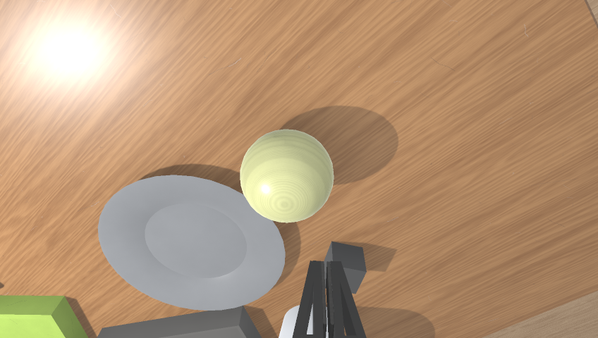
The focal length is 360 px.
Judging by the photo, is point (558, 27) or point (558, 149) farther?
point (558, 149)

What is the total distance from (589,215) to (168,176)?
355 millimetres

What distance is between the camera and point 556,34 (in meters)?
0.23

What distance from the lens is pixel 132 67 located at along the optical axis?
0.25 metres

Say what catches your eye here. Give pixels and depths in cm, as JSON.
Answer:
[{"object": "tray", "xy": [38, 310], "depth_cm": 37.8}, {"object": "cube", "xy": [349, 262], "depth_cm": 31.8}, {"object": "plate", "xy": [190, 243], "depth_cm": 33.8}, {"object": "ball", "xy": [286, 175], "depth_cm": 22.5}]

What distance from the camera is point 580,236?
32.3 cm

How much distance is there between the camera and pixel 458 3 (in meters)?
0.23

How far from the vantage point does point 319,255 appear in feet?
1.14

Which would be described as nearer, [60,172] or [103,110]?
[103,110]

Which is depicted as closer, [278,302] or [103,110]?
[103,110]

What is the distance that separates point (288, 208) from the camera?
0.762ft

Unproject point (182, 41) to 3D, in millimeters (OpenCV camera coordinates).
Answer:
(-78, -86, 243)

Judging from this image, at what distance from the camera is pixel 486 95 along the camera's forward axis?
256 mm

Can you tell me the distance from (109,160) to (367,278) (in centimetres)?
26.2

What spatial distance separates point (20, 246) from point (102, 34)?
24.6 cm

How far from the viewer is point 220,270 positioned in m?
0.36

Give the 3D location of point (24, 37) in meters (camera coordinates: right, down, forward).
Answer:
(-0.187, -0.089, 0.245)

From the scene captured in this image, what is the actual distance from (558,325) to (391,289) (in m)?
1.78
